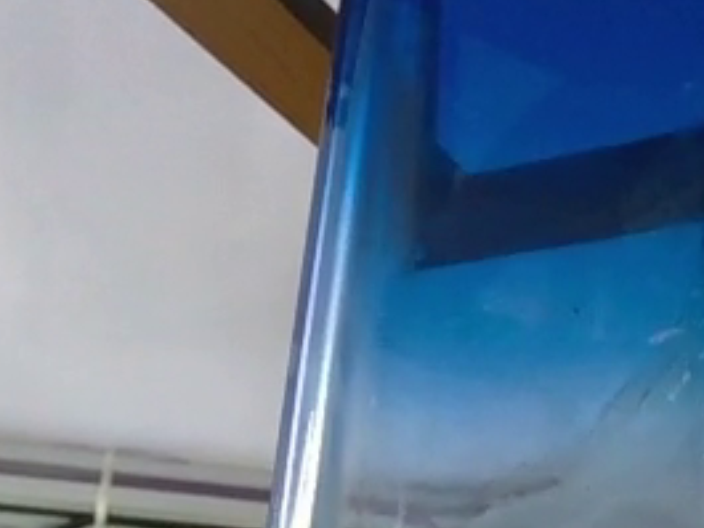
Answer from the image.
[request] At what distance from the camera does point (320, 25) appear (mm)? A rough figure will do.
[reply] approx. 201 mm
[request] At what distance from the camera does point (697, 110) appear (mm)? A rough figure will do.
[reply] approx. 131 mm
[request] At what distance from the camera does point (410, 86) appear (mm)? A rough figure will do.
[reply] approx. 136 mm
[request] At what distance from the camera does point (354, 67) appear (mm)? A rough figure will do.
[reply] approx. 138 mm
